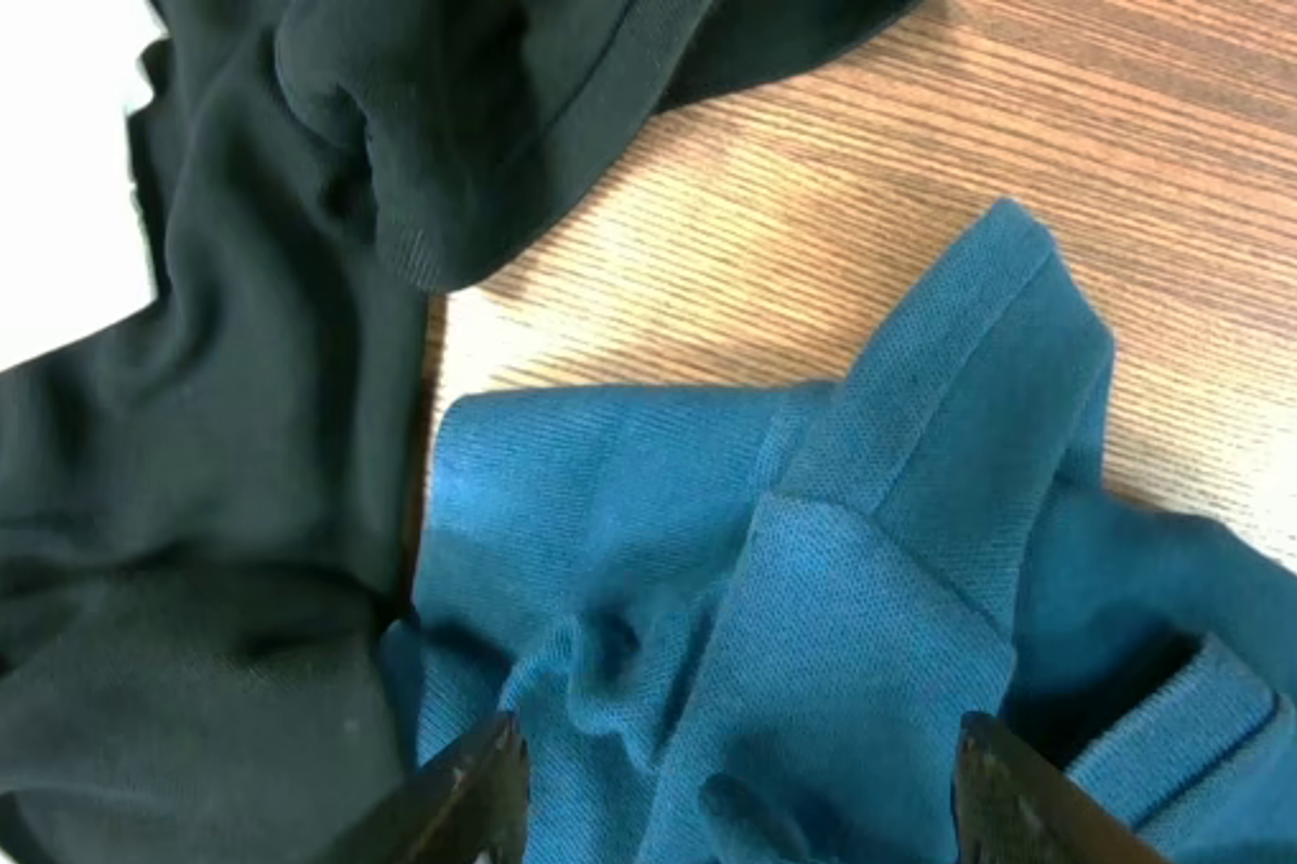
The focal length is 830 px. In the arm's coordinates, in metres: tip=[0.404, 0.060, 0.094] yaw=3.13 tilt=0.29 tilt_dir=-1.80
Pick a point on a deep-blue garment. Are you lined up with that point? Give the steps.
Deep-blue garment: pixel (750, 577)
Going straight down, the gripper lands at: (723, 598)
Offset right in the image ≈ 0.005 m
Offset up in the image ≈ 0.004 m
Image right, in the arm's axes = (cos(yaw), sin(yaw)) = (cos(3.13), sin(3.13)) = (-1.000, 0.012)
Image up, in the arm's axes = (-sin(yaw), cos(yaw)) = (-0.012, -1.000)
Move = offset right × image right + offset up × image up = 0.005 × (-1.000, 0.012) + 0.004 × (-0.012, -1.000) = (-0.005, -0.004) m
New position = tip + move = (0.404, 0.060) + (-0.005, -0.004) = (0.399, 0.056) m
Distance to move = √((-0.005)² + (-0.004)²) = 0.006 m
Lined up (within 0.02 m)? 0.006 < 0.02, so yes
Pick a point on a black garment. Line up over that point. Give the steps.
Black garment: pixel (166, 582)
Going straight down, the gripper lands at: (723, 598)
Offset right in the image ≈ -0.115 m
Offset up in the image ≈ -0.005 m
Image right, in the arm's axes = (cos(yaw), sin(yaw)) = (cos(3.13), sin(3.13)) = (-1.000, 0.012)
Image up, in the arm's axes = (-sin(yaw), cos(yaw)) = (-0.012, -1.000)
Move = offset right × image right + offset up × image up = -0.115 × (-1.000, 0.012) + (-0.005) × (-0.012, -1.000) = (0.115, 0.004) m
New position = tip + move = (0.404, 0.060) + (0.115, 0.004) = (0.519, 0.064) m
Distance to move = √(0.115² + 0.004²) = 0.115 m
Lined up already (within 0.02 m)? 0.115 ≥ 0.02, so no
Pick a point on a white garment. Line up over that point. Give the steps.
White garment: pixel (42, 266)
Going straight down, the gripper lands at: (723, 598)
Offset right in the image ≈ -0.137 m
Offset up in the image ≈ 0.058 m
Image right, in the arm's axes = (cos(yaw), sin(yaw)) = (cos(3.13), sin(3.13)) = (-1.000, 0.012)
Image up, in the arm's axes = (-sin(yaw), cos(yaw)) = (-0.012, -1.000)
Move = offset right × image right + offset up × image up = -0.137 × (-1.000, 0.012) + 0.058 × (-0.012, -1.000) = (0.136, -0.060) m
New position = tip + move = (0.404, 0.060) + (0.136, -0.060) = (0.540, 0.000) m
Distance to move = √(0.136² + (-0.060)²) = 0.149 m
Lined up already (within 0.02 m)? 0.149 ≥ 0.02, so no
